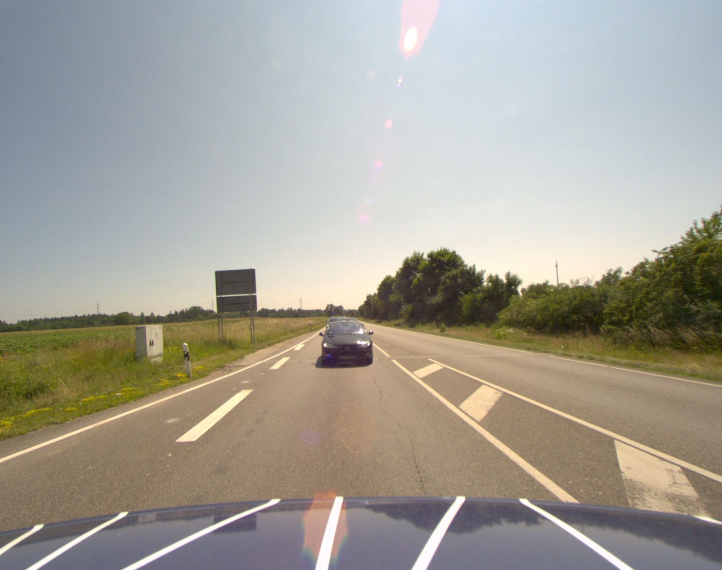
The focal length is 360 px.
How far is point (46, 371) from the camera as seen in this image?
372 inches

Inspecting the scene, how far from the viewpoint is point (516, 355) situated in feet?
45.3

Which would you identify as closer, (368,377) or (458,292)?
(368,377)

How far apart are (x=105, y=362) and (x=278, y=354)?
6690 mm

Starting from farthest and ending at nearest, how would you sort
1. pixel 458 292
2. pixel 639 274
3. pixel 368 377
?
1. pixel 458 292
2. pixel 639 274
3. pixel 368 377

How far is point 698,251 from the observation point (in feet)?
48.4

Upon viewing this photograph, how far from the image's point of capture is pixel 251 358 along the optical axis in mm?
14765

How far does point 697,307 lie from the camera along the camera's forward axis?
45.9 feet

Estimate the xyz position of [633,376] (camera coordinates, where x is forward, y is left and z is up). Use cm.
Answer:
(907, -664, -228)

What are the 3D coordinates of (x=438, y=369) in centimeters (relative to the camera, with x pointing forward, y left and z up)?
(1057, -224, -251)

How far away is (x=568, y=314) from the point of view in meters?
20.5

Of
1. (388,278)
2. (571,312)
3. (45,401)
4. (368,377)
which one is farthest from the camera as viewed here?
(388,278)

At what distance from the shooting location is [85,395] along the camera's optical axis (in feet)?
26.1

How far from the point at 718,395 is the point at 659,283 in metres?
8.80

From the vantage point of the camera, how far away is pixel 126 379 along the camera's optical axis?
9.53 m

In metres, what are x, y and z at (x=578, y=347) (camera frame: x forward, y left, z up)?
(14.56, -8.51, -2.49)

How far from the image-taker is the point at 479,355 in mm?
13902

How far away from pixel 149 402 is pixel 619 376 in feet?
36.3

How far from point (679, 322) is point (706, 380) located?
7.35 meters

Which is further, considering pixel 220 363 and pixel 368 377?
pixel 220 363

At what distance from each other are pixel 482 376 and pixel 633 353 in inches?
256

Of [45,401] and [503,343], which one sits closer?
[45,401]

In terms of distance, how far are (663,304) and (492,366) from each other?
26.2 feet
